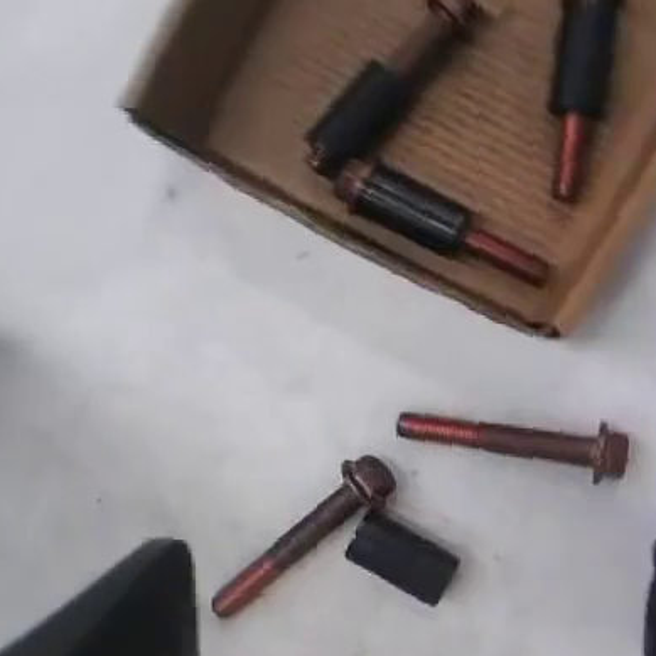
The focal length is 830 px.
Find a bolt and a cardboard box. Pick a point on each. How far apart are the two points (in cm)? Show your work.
Bolt: pixel (366, 476), depth ≈ 27.3 cm
Cardboard box: pixel (240, 75), depth ≈ 29.4 cm
Gap in the image plane ≈ 14.6 cm
Depth gap = 29.4 - 27.3 = 2.1 cm
Total distance = √(gap in the image plane² + depth gap²) = √(14.6² + 2.1²) = 14.8 cm
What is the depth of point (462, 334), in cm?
28.3
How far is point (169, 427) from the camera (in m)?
0.294
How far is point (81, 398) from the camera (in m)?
0.298
